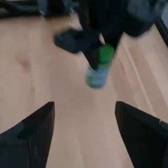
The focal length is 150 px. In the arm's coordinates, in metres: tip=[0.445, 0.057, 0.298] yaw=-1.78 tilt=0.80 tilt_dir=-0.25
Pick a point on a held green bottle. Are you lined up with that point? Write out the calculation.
Held green bottle: at (99, 69)
Where the gripper would land if lowered straight down: (69, 142)
Error right in the image ≈ 0.058 m
Error up in the image ≈ 0.136 m
Image right, in the arm's axes = (cos(yaw), sin(yaw)) = (cos(-1.78), sin(-1.78)) = (-0.208, -0.978)
Image up, in the arm's axes = (-sin(yaw), cos(yaw)) = (0.978, -0.208)
Move = error right * image right + error up * image up = 0.058 * (-0.208, -0.978) + 0.136 * (0.978, -0.208) = (0.121, -0.085) m
Target = tip + move = (0.445, 0.057) + (0.121, -0.085) = (0.566, -0.028) m
Distance to move = sqrt(0.121^2 + (-0.085)^2) = 0.148 m
Lined up (within 0.02 m)? 0.148 >= 0.02, so no
